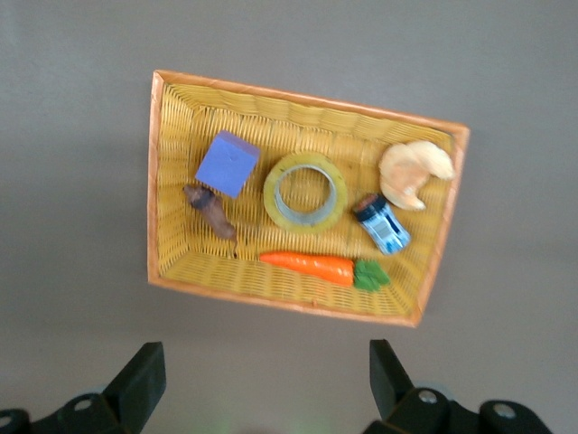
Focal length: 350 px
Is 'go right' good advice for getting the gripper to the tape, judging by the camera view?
Yes

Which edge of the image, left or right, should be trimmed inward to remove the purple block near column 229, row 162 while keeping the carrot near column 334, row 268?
Left

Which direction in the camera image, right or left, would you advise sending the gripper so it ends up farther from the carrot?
Left

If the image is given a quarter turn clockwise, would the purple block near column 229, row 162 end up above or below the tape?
Above

